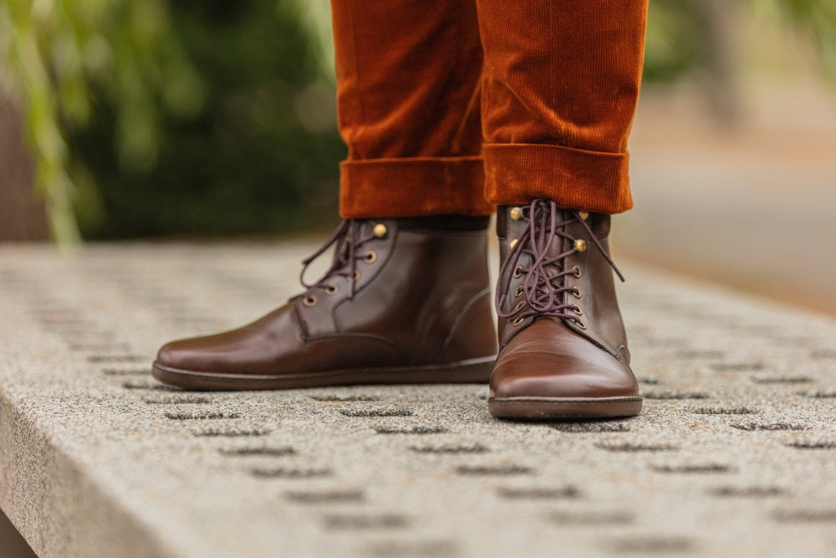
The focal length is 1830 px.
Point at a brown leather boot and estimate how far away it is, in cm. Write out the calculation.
Location: (364, 317)
Opposite edges: (160, 380), (486, 277)
Size in the image = sqrt((486 - 160)^2 + (380 - 277)^2) = 342 px
Real size ≈ 29.1 cm
Depth = focal length * real size / size in the image = 1830 * 29.1 / 342 = 155.7 cm
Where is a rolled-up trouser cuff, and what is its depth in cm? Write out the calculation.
Location: (413, 186)
Opposite edges: (339, 188), (483, 185)
Size in the image = sqrt((483 - 339)^2 + (188 - 185)^2) = 144 px
Real size ≈ 12.2 cm
Depth = focal length * real size / size in the image = 1830 * 12.2 / 144 = 155.0 cm
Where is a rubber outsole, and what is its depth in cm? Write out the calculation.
Location: (329, 378)
Opposite edges: (156, 378), (490, 373)
Size in the image = sqrt((490 - 156)^2 + (378 - 373)^2) = 334 px
Real size ≈ 28.3 cm
Depth = focal length * real size / size in the image = 1830 * 28.3 / 334 = 155.1 cm
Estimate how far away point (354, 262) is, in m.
1.564
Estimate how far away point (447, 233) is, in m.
1.574
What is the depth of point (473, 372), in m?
1.585
